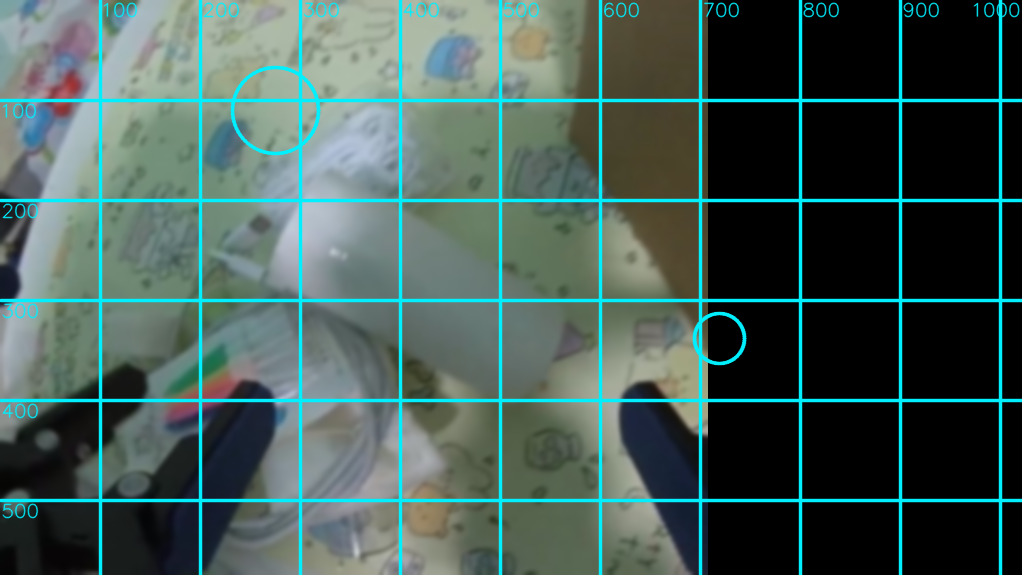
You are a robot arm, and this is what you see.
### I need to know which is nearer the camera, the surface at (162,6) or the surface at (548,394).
the surface at (548,394)

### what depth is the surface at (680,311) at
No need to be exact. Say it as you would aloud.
one hundred sixty-seven millimetres

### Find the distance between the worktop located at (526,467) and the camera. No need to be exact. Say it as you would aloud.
one hundred eighty-four millimetres

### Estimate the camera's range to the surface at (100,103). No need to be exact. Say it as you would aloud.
three hundred forty-nine millimetres

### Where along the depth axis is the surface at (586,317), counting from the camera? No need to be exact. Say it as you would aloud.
one hundred eighty-six millimetres

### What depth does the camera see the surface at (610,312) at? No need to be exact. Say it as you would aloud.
one hundred eighty-one millimetres

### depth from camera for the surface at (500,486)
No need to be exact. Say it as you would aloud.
one hundred eighty-seven millimetres

